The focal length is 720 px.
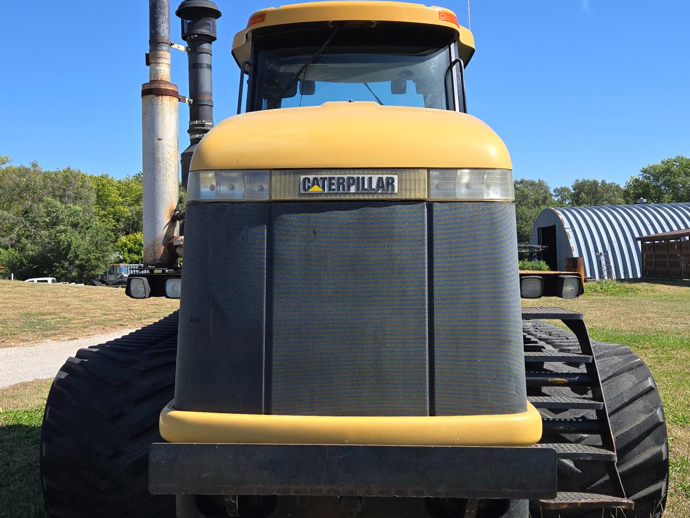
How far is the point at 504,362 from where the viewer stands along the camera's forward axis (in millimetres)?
2651

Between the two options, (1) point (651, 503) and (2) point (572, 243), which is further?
(2) point (572, 243)

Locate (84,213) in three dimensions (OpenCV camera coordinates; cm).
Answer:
(-1720, -299, 4748)

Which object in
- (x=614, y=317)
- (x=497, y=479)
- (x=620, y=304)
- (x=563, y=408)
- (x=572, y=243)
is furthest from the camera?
(x=572, y=243)

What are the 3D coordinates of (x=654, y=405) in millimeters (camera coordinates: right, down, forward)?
(1667, 790, 3915)

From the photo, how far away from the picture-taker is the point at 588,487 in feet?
11.8

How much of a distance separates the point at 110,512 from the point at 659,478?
285 centimetres

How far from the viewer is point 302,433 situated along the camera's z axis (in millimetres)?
2515

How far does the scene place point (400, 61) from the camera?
12.9 ft

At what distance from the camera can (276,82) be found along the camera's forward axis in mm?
3965

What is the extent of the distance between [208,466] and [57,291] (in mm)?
26111

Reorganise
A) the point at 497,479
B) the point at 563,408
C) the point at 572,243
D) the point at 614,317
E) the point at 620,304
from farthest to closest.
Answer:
the point at 572,243, the point at 620,304, the point at 614,317, the point at 563,408, the point at 497,479

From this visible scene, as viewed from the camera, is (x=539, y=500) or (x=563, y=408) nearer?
(x=539, y=500)

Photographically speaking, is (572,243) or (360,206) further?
(572,243)

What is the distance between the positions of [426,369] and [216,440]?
789 mm

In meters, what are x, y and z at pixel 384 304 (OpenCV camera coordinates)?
(0.14, 0.16, 2.65)

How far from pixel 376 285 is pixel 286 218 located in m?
0.42

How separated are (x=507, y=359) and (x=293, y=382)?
788 mm

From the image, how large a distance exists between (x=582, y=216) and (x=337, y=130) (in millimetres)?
38983

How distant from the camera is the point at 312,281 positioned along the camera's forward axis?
8.72ft

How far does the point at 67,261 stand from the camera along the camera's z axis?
143ft

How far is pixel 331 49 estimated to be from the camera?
12.8 ft

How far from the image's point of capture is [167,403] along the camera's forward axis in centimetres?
371
